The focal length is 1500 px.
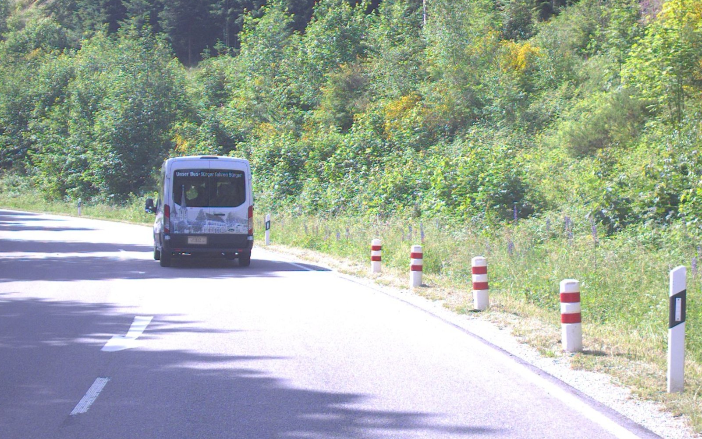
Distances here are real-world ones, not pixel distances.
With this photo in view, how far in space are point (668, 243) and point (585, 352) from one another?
368 inches

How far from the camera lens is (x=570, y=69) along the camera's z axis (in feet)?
180

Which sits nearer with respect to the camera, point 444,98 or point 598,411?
point 598,411

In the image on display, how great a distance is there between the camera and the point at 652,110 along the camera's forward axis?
42.7 meters

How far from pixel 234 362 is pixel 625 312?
22.1ft

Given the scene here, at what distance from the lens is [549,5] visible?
70494mm

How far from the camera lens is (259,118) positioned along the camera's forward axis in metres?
77.4

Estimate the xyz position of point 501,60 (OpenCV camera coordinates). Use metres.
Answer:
(5.44, -5.70, 54.14)

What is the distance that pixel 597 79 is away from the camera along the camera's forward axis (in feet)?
179

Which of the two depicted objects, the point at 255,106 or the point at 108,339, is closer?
the point at 108,339

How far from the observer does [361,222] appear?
46459mm

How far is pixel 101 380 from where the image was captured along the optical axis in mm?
13037

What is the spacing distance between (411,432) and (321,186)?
50347 mm

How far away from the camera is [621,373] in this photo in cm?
1327

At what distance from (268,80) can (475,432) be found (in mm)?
64864

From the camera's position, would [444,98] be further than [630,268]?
Yes

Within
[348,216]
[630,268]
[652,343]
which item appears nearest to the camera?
[652,343]

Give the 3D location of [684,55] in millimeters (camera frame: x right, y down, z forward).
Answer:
(8768, -4281, 39392)

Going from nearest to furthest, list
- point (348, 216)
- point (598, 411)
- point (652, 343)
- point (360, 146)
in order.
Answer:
point (598, 411) → point (652, 343) → point (348, 216) → point (360, 146)

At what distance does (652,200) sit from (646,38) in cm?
2000

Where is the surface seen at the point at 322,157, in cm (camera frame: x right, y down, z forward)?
(-121, -257, 6295)

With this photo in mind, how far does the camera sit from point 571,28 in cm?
6547

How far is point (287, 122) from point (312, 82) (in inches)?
88.0
